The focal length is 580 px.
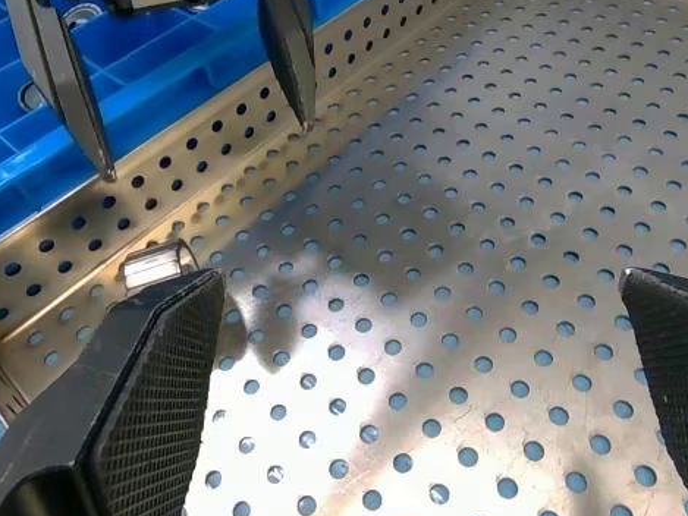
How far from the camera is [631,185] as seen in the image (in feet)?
0.81

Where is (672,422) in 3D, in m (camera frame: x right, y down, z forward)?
(0.049, 0.025, 0.086)

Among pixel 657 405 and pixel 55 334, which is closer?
pixel 657 405

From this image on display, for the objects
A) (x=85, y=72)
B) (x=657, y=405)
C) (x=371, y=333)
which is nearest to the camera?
(x=657, y=405)

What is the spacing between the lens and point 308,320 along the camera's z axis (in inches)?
8.90

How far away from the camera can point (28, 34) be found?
167mm

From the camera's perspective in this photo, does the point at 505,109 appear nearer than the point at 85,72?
No

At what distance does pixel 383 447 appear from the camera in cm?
19.2

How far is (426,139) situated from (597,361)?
0.438 feet

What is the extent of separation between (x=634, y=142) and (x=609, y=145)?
0.01 meters

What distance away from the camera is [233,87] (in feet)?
0.87

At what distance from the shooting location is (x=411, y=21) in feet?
1.10

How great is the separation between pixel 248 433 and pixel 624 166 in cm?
19.6

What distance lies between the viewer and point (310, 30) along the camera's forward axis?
0.645ft

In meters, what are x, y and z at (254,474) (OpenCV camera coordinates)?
(-0.029, 0.070, 0.192)

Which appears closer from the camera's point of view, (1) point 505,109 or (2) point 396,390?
(2) point 396,390

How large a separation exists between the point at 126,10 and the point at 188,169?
7.8 cm

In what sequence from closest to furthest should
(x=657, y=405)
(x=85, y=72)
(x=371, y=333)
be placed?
(x=657, y=405) → (x=85, y=72) → (x=371, y=333)

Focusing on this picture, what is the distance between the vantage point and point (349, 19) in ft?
0.98

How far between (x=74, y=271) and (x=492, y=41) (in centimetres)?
25.3

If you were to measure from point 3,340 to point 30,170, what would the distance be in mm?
74

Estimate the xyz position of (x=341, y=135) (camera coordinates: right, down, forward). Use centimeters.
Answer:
(-0.1, -6.3, 29.2)

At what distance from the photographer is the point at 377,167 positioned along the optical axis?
0.898 feet
